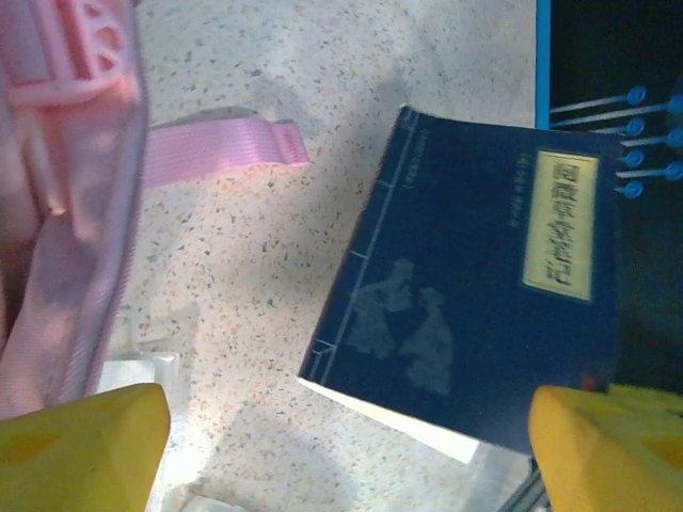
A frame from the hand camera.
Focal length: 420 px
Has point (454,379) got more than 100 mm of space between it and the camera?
Yes.
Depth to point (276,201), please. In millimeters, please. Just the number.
241
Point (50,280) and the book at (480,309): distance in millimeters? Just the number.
168
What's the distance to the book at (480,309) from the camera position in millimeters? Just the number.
195
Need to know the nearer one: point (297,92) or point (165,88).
point (165,88)
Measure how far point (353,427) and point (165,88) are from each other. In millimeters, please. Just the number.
244
